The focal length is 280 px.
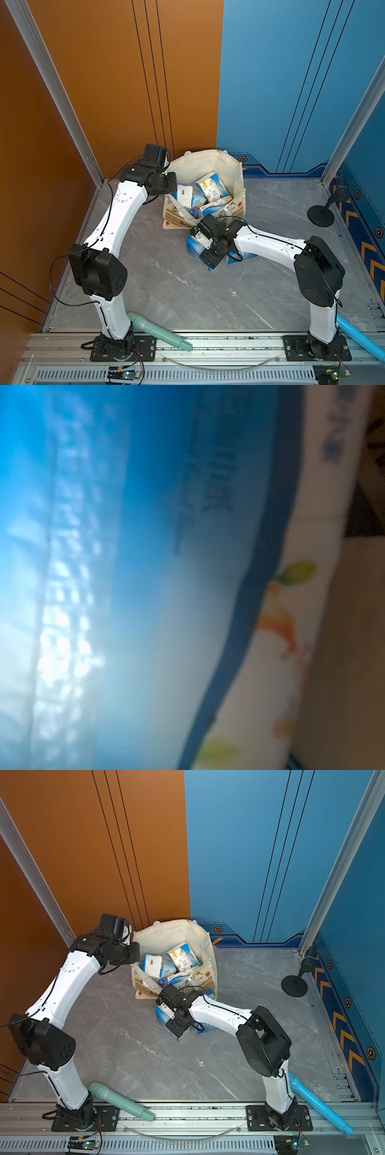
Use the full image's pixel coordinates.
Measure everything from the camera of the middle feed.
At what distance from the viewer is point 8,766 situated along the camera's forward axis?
46mm

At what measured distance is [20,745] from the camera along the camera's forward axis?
0.152 feet

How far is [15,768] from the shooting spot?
0.152ft

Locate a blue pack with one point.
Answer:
(106, 592)

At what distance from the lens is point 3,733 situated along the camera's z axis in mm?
45
